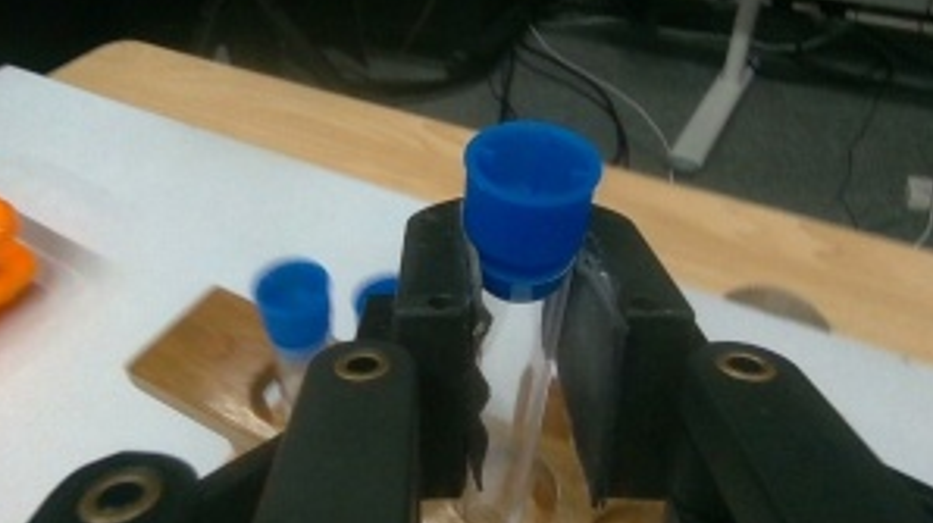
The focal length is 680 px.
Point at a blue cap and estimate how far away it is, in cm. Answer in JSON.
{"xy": [533, 164], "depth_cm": 7.1}
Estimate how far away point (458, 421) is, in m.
0.078
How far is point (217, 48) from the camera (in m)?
1.533
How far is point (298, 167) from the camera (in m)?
0.396
